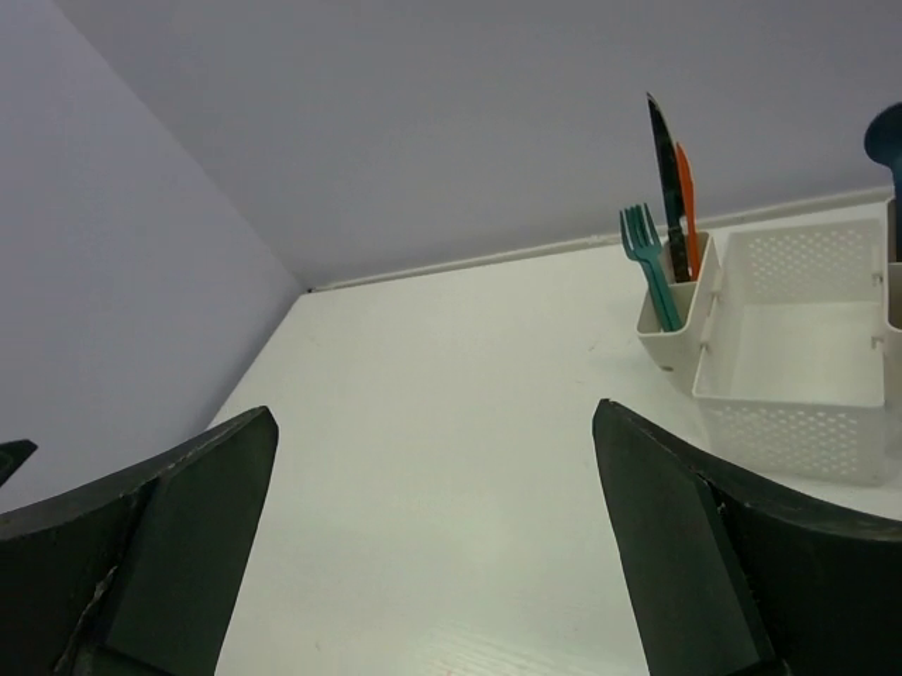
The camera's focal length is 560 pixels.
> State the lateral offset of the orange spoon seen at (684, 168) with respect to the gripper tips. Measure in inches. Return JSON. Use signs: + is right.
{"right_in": 8.0}
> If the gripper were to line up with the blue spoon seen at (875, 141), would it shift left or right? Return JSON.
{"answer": "right"}
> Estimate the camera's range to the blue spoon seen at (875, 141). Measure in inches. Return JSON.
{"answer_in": 15.4}
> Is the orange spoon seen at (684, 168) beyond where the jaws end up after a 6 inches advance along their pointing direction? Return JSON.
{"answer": true}
